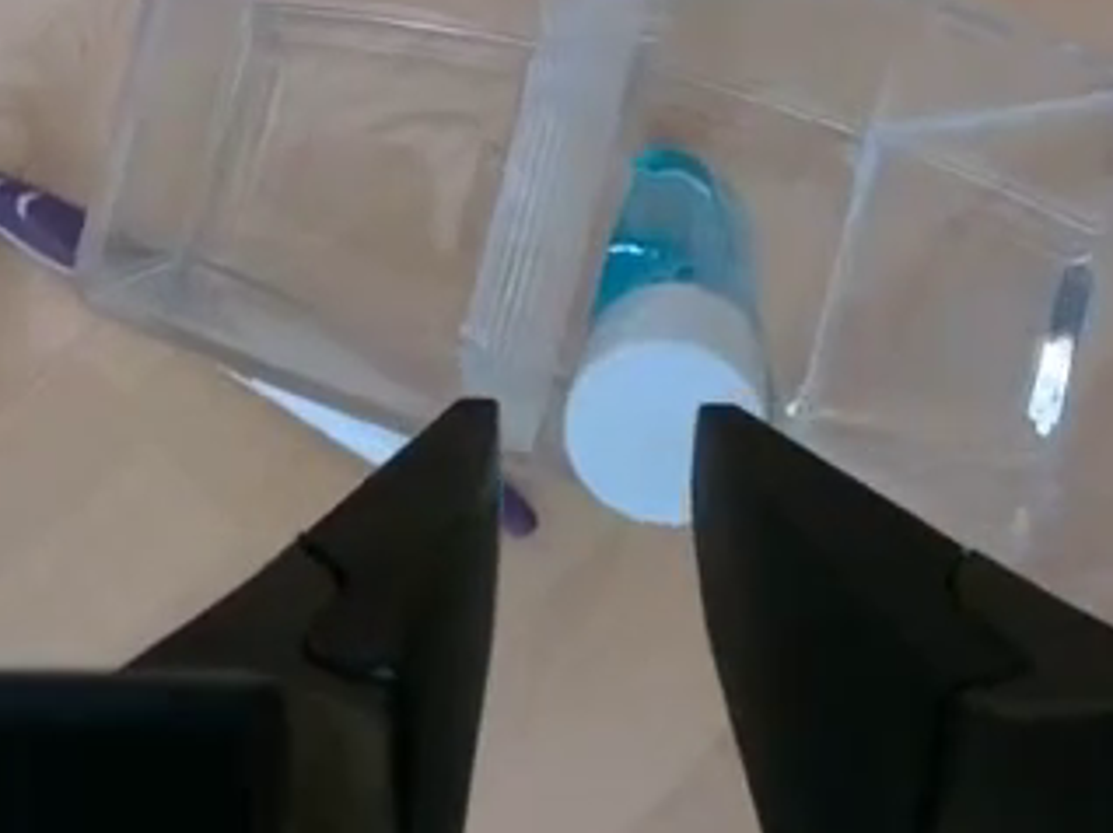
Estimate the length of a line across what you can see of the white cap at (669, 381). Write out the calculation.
Physical size ≈ 2.6 cm
Edges: (591, 489), (728, 302)
Apparent size = √((728 - 591)² + (489 - 302)²) = 232 px
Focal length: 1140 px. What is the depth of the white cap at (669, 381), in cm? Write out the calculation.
Depth = focal length × physical size / apparent size = 1140 × 2.6 / 232 = 12.8 cm
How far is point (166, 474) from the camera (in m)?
0.206
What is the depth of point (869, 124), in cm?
22.1
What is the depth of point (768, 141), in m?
0.218
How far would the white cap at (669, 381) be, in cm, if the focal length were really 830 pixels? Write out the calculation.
Depth = focal length × physical size / apparent size = 830 × 2.6 / 232 = 9.3 cm
